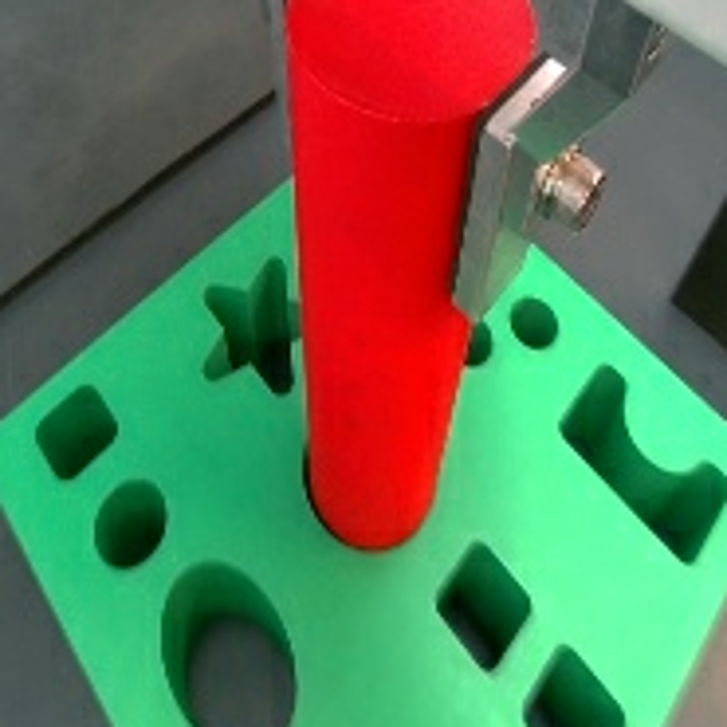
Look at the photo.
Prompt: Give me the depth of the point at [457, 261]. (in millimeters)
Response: 130

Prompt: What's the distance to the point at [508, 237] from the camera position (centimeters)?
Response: 11.6

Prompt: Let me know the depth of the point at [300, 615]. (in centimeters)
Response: 21.6

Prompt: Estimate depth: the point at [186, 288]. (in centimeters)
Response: 27.2

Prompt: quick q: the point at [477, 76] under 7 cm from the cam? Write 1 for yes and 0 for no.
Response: 0

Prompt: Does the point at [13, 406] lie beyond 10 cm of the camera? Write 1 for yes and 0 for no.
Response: 1

